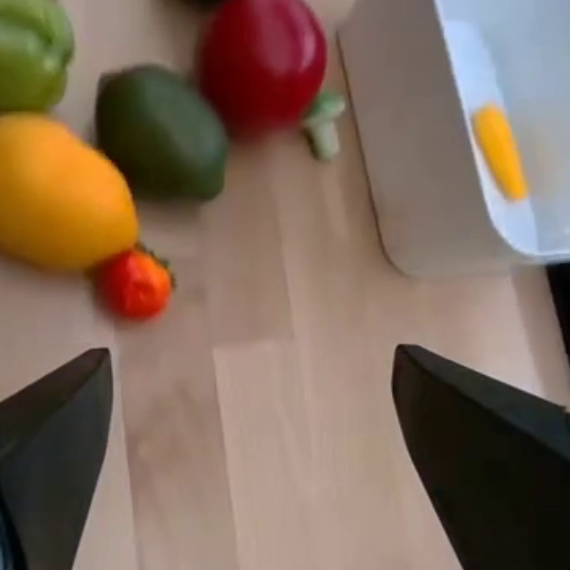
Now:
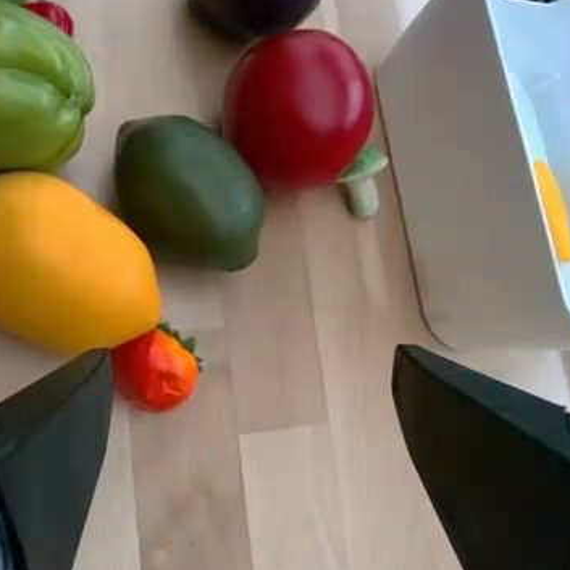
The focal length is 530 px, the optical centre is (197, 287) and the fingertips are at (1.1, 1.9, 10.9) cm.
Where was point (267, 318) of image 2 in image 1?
[237, 248]
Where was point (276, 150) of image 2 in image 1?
[240, 95]
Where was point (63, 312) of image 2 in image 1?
[52, 229]
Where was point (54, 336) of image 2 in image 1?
[45, 254]
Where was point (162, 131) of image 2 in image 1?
[136, 78]
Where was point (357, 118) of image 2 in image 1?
[312, 63]
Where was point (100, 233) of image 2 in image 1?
[83, 164]
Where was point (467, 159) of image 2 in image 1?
[414, 99]
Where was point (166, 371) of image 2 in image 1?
[142, 281]
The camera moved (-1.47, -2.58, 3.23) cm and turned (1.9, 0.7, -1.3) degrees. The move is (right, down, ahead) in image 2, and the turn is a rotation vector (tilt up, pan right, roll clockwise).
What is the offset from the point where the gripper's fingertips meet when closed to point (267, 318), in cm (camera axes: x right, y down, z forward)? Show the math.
Match in image 1: (237, 248)
Lens distortion: small
Corrected for the turn = (237, 248) rotated by (-1.9, -0.7, 1.3) degrees = (231, 266)
Parallax in y = 266 - 318 = -52 px
Pixels from centre = 266 - 287 = -21 px
Depth = (focal length * move down - pixels from centre * move ahead) / parallax = (530 * (-2.58) - (-21) * 3.23) / (-52) = (-1367.4 - (-67.83)) / (-52) = -1299.57 / (-52) = 25.0 cm
Right of the camera = (x - centre x) * depth / focal length = (267 - 197) * 25.0 / 530 = 3.3 cm
Down from the camera = (y - centre y) * depth / focal length = (318 - 287) * 25.0 / 530 = 1.5 cm
Offset = (right, down, depth) - fingertips = (3.3, 1.5, 25.0) - (1.1, 1.9, 10.9) = (2.2, -0.4, 14.1) cm
Between the fingers? no
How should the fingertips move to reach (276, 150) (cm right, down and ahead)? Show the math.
Match in image 1: (240, 95)
Lens distortion: small
Corrected for the turn = (240, 95) rotated by (-1.9, -0.7, 1.3) degrees = (237, 116)
Parallax in x = 237 - 276 = -39 px
Pixels from centre = 237 - 197 = 40 px
Depth = (focal length * move right - pixels from centre * move ahead) / parallax = (530 * (-1.47) - 40 * 3.23) / (-39) = (-779.1 - 129.2) / (-39) = -908.3 / (-39) = 23.3 cm
Right of the camera = (x - centre x) * depth / focal length = (276 - 197) * 23.3 / 530 = 3.5 cm
Down from the camera = (y - centre y) * depth / focal length = (150 - 287) * 23.3 / 530 = -6.0 cm
Offset = (right, down, depth) - fingertips = (3.5, -6.0, 23.3) - (1.1, 1.9, 10.9) = (2.4, -7.9, 12.4) cm
Between the fingers? no
